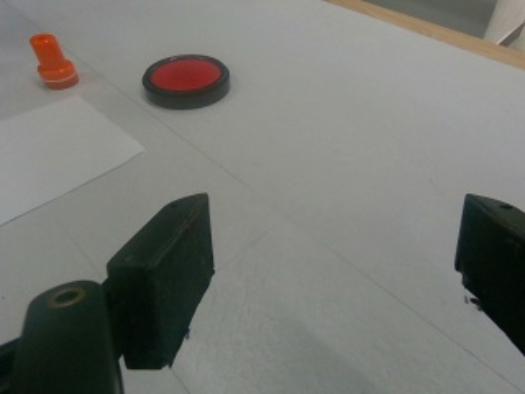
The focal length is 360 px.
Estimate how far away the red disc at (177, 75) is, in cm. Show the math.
True size ~ 5.5 cm
Endpoints: (151, 75), (220, 75)
Apparent size = 220 - 151 = 69 px
Distance = focal length * true size / apparent size = 360 * 5.5 / 69 = 28.7 cm
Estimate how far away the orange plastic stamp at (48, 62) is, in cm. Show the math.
True size ~ 2.2 cm
Endpoints: (38, 68), (62, 55)
Apparent size = sqrt((62 - 38)**2 + (68 - 55)**2) = 27 px
Distance = focal length * true size / apparent size = 360 * 2.2 / 27 = 29.3 cm
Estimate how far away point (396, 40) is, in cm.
37.9
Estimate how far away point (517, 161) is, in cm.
24.5
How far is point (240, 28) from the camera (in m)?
0.385
